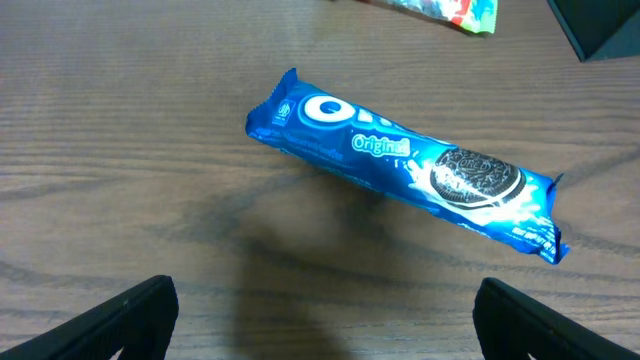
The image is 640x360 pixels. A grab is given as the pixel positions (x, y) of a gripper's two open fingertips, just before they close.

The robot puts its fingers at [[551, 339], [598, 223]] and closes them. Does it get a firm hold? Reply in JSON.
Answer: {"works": false, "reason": "misses"}

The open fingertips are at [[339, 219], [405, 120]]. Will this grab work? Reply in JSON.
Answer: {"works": true}

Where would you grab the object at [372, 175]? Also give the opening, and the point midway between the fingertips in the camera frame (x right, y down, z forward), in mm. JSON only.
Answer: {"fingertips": [[355, 222], [404, 122]], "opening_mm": 76, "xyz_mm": [37, -7, 203]}

